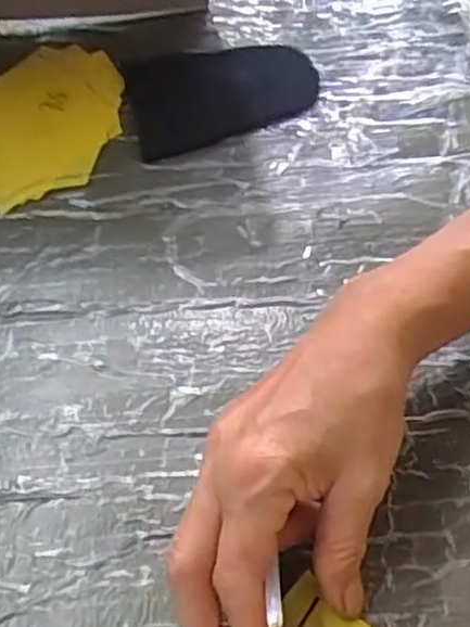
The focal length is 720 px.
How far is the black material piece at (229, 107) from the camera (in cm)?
48.3
